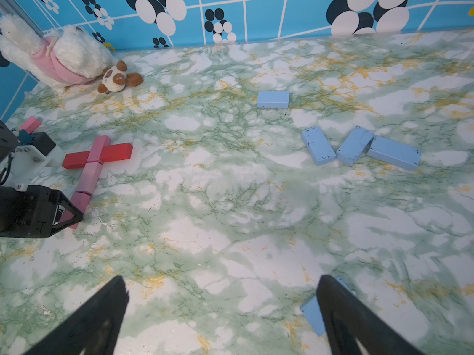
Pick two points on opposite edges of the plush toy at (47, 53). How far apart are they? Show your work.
Physical size ≈ 14.4 cm
Edge pixels: (33, 74), (66, 26)
Apparent size = sqrt((66 - 33)^2 + (74 - 26)^2) = 58 px
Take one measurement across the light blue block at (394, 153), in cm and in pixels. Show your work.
Physical size ≈ 3.3 cm
Edge pixels: (391, 164), (398, 142)
Apparent size = sqrt((398 - 391)^2 + (164 - 142)^2) = 23 px
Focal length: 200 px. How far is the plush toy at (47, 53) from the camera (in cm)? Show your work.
Depth = focal length * physical size / apparent size = 200 * 14.4 / 58 = 49.7 cm
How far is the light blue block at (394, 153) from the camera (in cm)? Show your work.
Depth = focal length * physical size / apparent size = 200 * 3.3 / 23 = 28.7 cm
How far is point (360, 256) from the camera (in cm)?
25.6
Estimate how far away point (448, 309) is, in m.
0.219
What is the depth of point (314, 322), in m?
0.230
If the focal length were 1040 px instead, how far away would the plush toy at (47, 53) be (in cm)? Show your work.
Depth = focal length * physical size / apparent size = 1040 * 14.4 / 58 = 258.2 cm
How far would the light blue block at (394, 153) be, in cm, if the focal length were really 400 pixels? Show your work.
Depth = focal length * physical size / apparent size = 400 * 3.3 / 23 = 57.4 cm
